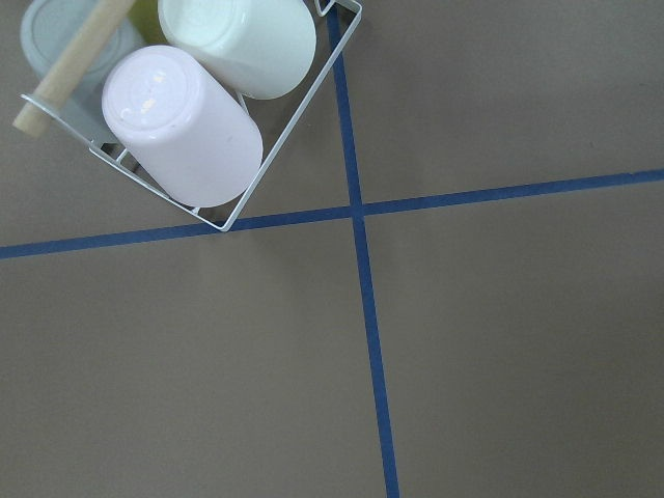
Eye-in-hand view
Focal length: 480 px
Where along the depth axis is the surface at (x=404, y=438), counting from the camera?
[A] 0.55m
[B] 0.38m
[B]

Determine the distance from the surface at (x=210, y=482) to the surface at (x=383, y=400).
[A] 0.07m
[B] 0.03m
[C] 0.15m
[C]

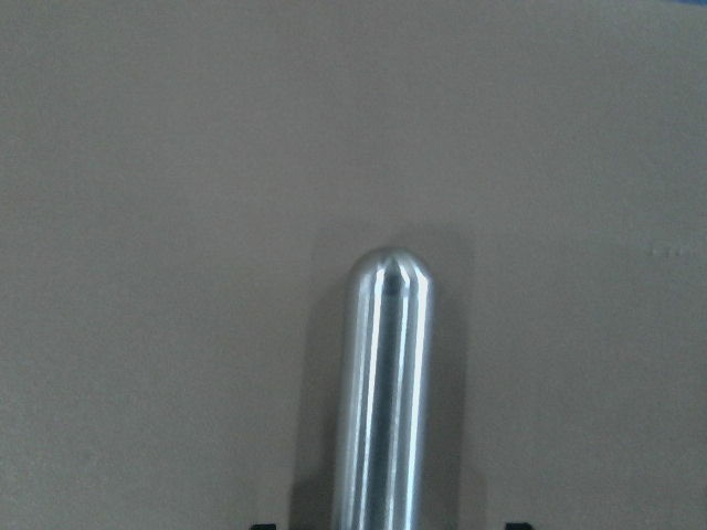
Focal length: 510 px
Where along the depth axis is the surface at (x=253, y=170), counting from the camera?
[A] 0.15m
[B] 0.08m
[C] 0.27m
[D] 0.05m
[A]

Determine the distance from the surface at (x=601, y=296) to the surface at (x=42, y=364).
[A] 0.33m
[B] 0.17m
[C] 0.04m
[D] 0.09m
[B]

